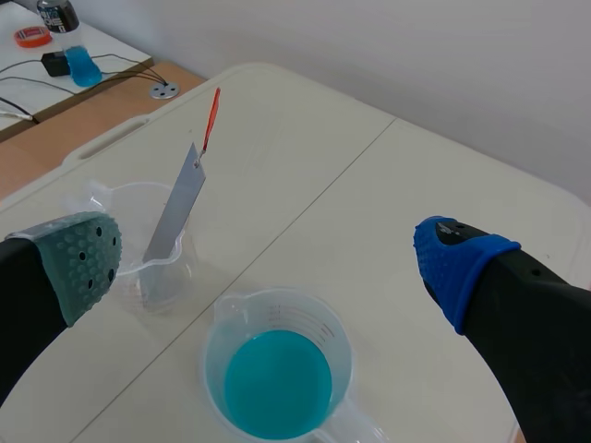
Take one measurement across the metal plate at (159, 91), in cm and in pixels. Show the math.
Real size ≈ 7.3 cm
Opposite edges: (149, 92), (179, 90)
Size in the image = √((179 - 149)² + (92 - 90)²) = 30 px
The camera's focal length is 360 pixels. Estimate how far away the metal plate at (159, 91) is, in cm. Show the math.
Distance from the camera = focal length · real size / size in the image = 360 · 7.3 / 30 = 87.6 cm
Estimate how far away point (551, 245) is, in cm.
39.2
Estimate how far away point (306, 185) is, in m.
0.42
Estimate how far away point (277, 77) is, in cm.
55.8
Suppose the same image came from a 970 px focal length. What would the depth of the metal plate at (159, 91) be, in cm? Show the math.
Distance from the camera = focal length · real size / size in the image = 970 · 7.3 / 30 = 236.0 cm
